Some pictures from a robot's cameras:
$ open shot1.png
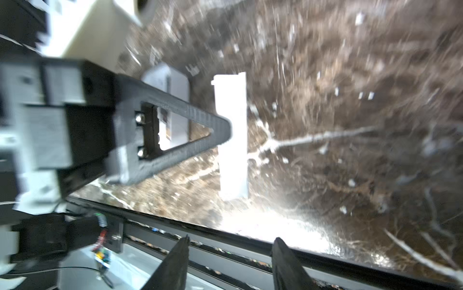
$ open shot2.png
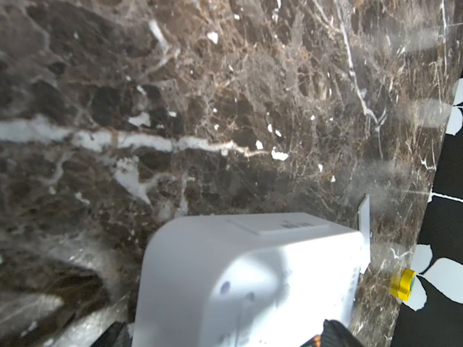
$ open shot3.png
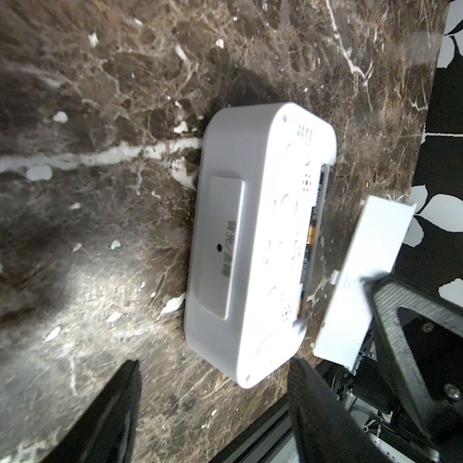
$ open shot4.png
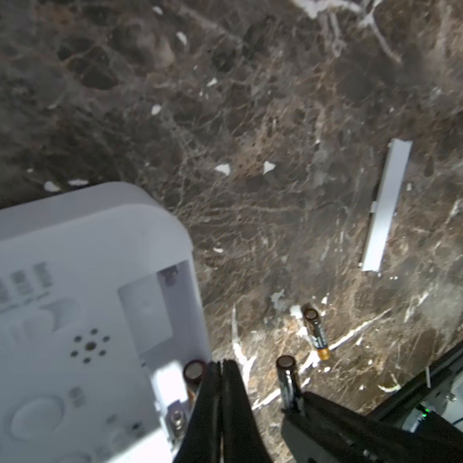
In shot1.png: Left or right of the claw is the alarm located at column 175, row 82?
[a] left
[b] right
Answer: [a]
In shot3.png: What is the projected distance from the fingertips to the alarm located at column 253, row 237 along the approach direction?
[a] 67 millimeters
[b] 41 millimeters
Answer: [b]
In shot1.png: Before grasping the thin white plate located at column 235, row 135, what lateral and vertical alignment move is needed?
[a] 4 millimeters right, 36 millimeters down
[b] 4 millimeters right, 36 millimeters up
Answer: [b]
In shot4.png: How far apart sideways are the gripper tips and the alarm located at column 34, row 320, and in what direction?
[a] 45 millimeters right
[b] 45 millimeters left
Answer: [b]
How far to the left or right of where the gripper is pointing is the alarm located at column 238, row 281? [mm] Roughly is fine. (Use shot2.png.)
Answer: 6 millimeters right.
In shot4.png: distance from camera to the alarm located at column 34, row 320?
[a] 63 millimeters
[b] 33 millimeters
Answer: [a]
